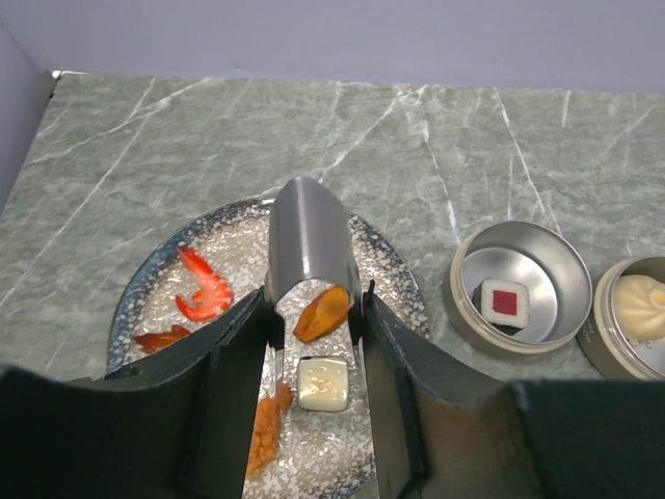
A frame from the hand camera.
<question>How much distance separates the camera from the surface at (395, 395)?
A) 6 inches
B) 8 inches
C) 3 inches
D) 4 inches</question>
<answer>C)</answer>
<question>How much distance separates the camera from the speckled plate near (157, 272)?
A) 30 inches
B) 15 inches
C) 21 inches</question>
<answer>B)</answer>
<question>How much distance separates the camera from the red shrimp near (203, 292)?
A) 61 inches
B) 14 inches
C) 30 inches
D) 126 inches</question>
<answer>B)</answer>
